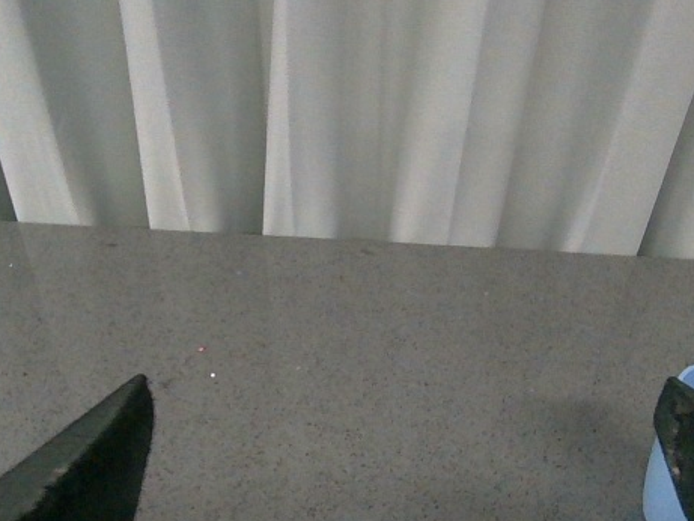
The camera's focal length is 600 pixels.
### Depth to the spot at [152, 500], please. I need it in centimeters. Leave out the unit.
38.0

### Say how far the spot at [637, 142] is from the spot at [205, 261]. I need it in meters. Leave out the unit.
0.458

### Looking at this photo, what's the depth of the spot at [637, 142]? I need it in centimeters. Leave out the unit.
60.1

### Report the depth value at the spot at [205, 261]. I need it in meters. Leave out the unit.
0.638

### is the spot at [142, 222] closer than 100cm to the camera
yes

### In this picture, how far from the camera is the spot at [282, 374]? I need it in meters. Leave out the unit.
0.490

